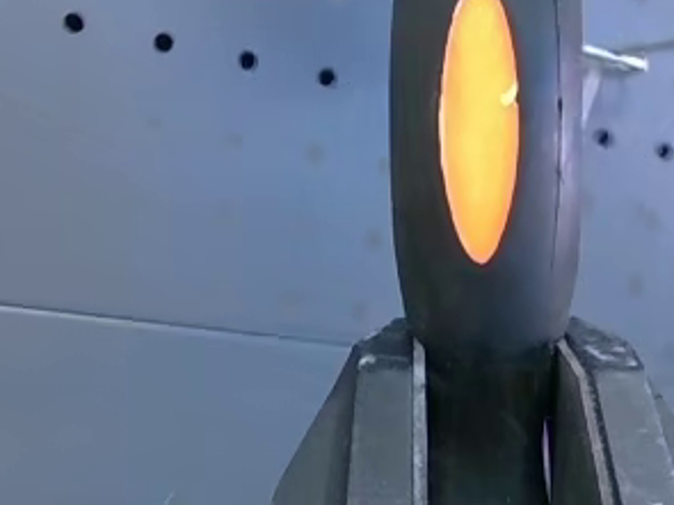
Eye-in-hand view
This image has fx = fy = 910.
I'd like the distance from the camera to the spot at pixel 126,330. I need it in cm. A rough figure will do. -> About 29 cm.
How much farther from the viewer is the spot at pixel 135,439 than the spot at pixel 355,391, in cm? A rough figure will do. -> About 19 cm.
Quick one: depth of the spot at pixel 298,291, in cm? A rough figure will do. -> About 30 cm.
